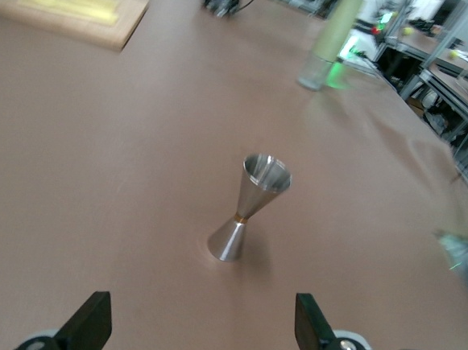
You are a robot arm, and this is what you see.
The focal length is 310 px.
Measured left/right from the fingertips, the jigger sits 4 cm to the right.
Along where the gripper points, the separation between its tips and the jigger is 14 cm.
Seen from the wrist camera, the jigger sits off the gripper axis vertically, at 2 cm up.
